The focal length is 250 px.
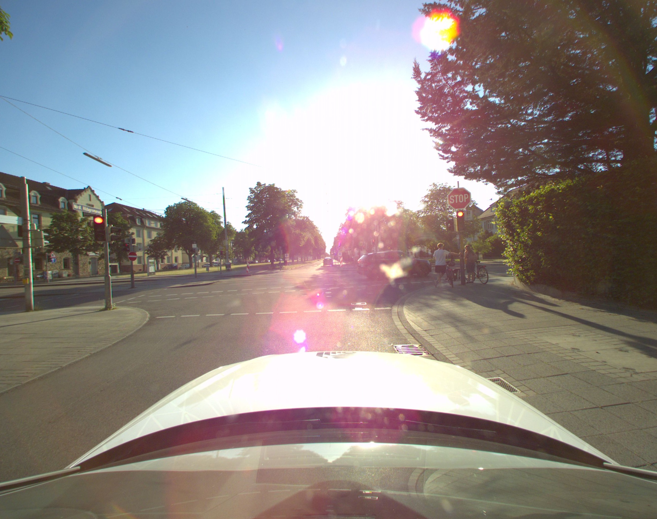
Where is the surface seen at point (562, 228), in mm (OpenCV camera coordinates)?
(5530, -700, 5933)

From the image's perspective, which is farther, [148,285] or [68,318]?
[148,285]

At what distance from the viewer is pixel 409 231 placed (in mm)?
36346

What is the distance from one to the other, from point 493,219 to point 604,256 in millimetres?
4156

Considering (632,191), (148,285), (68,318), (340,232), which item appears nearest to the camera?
(632,191)

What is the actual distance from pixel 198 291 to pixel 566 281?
573 inches

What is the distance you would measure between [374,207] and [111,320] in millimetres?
33657

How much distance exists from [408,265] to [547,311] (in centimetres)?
928

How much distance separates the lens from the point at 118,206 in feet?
202

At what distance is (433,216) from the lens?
113ft

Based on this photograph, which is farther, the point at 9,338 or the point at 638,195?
the point at 9,338

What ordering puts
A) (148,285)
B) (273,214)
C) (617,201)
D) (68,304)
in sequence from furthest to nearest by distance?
(273,214)
(148,285)
(68,304)
(617,201)

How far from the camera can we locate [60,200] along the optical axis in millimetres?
43600

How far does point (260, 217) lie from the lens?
36190mm

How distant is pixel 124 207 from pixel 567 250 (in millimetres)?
83223

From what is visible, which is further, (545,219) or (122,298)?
(122,298)

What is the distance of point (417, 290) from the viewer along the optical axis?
10189 millimetres

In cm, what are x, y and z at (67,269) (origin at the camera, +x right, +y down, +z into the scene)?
(-4759, 202, 4398)

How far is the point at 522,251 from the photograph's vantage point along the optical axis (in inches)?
298

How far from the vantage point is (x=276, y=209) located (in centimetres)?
3775

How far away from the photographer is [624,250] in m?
4.84

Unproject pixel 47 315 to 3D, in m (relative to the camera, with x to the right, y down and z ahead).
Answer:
(-8.89, 1.75, 7.64)

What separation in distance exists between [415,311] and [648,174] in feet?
16.3
